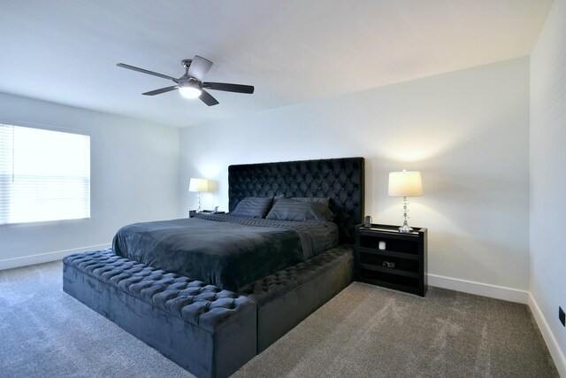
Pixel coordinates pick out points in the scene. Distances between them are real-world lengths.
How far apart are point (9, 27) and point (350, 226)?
4039 mm

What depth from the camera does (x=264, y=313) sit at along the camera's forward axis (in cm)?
196

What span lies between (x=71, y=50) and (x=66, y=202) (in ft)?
9.40

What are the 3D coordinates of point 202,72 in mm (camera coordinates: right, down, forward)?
(-783, -1130, 2609)

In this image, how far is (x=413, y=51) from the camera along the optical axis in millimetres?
2678

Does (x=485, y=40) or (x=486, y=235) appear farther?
(x=486, y=235)

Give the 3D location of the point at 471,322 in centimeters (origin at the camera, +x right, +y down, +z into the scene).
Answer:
(165, 117, 236)

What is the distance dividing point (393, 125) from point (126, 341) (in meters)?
3.63

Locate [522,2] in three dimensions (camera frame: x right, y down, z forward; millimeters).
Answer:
(1750, -1365, 1973)

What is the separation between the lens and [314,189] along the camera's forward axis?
413cm

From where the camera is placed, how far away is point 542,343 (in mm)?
2033

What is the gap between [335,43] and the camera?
2535 millimetres

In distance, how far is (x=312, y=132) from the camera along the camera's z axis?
427 cm

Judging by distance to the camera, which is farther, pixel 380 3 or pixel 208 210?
pixel 208 210

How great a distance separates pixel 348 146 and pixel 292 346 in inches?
109

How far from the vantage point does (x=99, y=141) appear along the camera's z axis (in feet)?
16.0

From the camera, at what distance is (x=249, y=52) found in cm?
270

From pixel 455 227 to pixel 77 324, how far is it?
392cm

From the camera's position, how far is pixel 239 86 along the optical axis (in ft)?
8.85

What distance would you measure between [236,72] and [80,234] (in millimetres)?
3955

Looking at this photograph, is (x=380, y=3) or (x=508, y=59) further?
(x=508, y=59)

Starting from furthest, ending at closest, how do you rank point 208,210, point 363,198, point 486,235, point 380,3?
1. point 208,210
2. point 363,198
3. point 486,235
4. point 380,3

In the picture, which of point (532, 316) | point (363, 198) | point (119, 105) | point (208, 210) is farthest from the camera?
point (208, 210)
